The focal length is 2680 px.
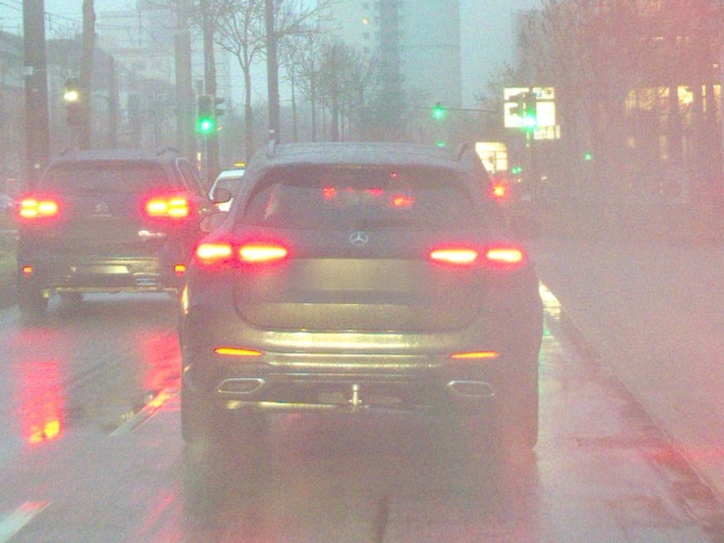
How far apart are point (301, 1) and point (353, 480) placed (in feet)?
7.54

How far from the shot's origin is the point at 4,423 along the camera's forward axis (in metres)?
12.9

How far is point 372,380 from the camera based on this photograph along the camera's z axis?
12.9 meters

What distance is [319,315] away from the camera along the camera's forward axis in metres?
12.9

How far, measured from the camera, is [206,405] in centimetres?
1300

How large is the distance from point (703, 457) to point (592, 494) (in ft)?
1.86

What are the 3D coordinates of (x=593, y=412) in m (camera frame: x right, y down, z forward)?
(1.12, 0.67, 12.86)

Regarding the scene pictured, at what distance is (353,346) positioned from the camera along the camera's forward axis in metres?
12.9

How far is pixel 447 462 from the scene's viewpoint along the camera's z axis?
506 inches

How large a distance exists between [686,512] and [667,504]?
0.10 meters

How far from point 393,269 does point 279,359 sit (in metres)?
0.70

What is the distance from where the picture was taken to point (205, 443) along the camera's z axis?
12.9 metres

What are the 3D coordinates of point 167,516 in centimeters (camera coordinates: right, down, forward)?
(-93, 116, 1288)

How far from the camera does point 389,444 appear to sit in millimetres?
12921

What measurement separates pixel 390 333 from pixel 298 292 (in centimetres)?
49

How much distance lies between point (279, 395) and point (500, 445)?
108 cm

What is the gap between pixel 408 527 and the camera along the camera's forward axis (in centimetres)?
1285

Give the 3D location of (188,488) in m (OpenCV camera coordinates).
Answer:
(-0.83, 1.03, 12.91)
